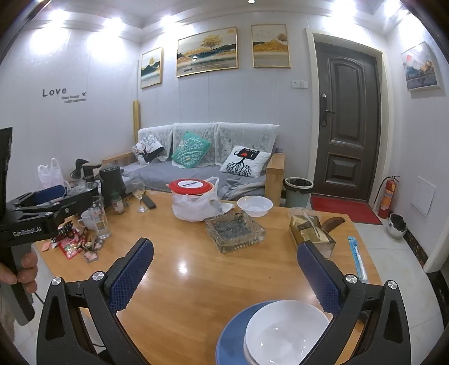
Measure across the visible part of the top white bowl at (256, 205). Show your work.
Actual size: about 14.1 cm
Opposite edges: (238, 206), (272, 206)
Apparent size = 272 - 238 = 34 px
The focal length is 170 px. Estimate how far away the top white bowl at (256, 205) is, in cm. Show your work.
Distance from the camera = focal length * actual size / apparent size = 170 * 14.1 / 34 = 70.5 cm
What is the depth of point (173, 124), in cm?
203.7
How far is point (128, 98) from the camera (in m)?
1.953
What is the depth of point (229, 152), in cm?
180.9
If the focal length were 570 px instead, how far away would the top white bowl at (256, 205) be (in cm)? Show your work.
Distance from the camera = focal length * actual size / apparent size = 570 * 14.1 / 34 = 236.4 cm
